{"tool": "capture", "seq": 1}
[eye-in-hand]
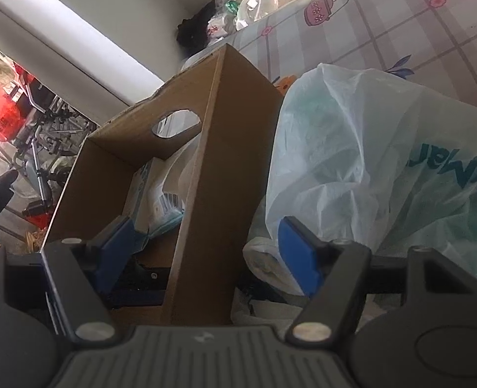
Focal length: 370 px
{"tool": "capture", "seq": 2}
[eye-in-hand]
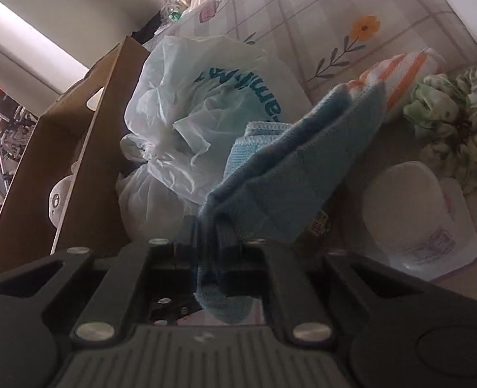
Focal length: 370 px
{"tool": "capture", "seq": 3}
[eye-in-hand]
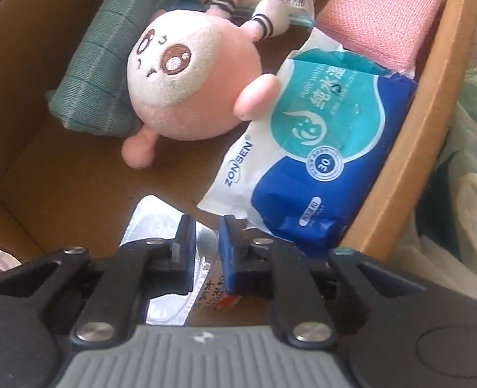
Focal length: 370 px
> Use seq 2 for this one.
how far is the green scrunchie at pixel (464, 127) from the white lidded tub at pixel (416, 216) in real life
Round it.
4 inches.
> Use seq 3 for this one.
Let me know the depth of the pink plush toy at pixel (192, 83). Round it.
8 inches.
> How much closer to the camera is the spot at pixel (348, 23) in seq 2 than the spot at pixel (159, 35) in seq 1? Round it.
54 inches.
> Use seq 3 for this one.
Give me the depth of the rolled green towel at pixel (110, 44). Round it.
9 inches.
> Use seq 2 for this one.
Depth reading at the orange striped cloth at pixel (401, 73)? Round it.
9 inches.
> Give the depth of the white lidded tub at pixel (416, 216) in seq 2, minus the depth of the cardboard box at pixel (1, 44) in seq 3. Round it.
-2 inches.
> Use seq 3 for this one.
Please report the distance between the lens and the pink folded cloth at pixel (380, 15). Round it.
9 inches.
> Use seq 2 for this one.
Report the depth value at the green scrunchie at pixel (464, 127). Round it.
8 inches.
